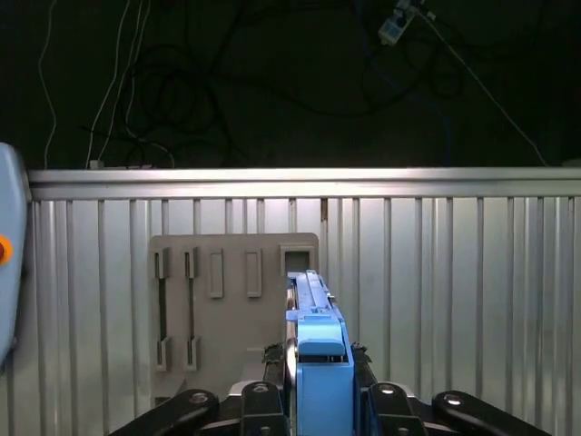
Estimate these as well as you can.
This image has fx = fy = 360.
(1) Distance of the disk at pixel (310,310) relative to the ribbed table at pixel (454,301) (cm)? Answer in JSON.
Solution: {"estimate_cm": 36.0}
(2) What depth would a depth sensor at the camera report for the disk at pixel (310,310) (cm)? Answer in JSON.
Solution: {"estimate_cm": 16.2}
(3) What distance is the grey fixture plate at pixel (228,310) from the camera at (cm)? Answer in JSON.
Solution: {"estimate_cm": 44.3}
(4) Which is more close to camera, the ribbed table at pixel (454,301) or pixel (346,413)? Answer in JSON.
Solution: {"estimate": "pixel (346,413)"}
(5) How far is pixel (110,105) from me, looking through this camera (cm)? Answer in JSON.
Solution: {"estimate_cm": 126.1}
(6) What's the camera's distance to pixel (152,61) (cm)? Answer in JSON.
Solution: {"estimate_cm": 124.9}
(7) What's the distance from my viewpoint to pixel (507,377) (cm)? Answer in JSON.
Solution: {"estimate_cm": 46.0}
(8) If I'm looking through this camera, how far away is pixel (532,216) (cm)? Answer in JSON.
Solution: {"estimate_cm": 45.5}
